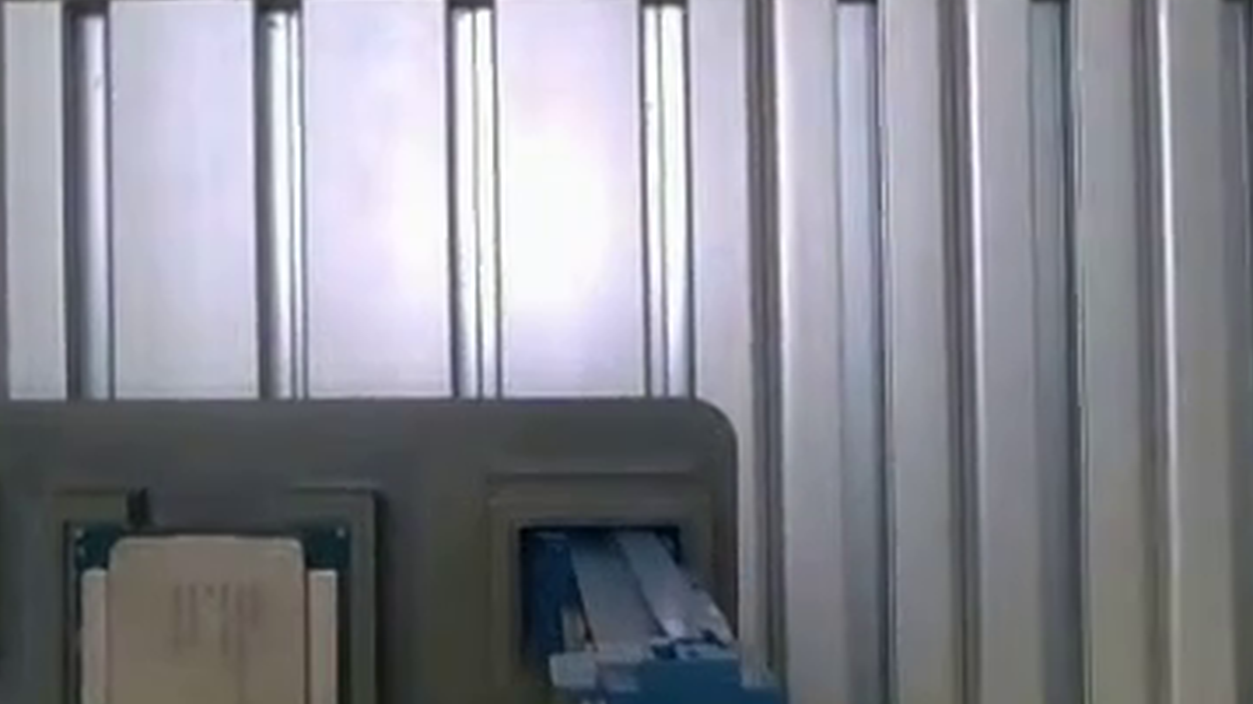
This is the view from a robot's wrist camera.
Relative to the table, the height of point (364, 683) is 1.9 cm.
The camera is 28.1 cm above the table.
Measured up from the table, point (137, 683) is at 2.3 cm.
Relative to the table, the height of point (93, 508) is 1.6 cm.
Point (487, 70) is 0.0 cm above the table.
